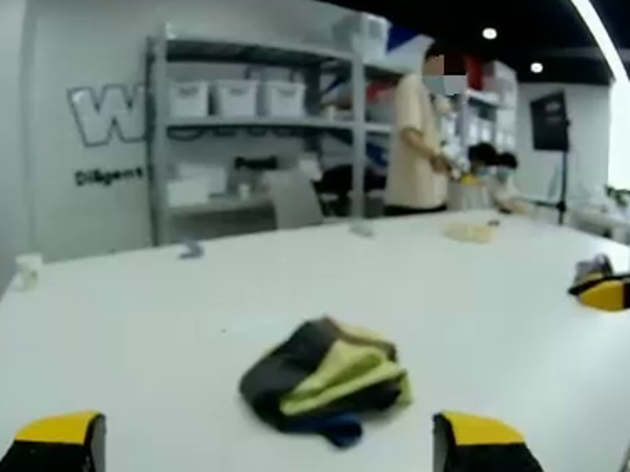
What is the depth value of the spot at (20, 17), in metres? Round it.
1.44m.
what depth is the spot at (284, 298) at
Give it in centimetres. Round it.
72cm.
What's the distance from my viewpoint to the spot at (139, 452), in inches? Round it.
12in.
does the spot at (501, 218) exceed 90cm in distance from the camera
Yep.
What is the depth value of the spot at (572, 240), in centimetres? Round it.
138cm.
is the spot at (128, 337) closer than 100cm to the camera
Yep.
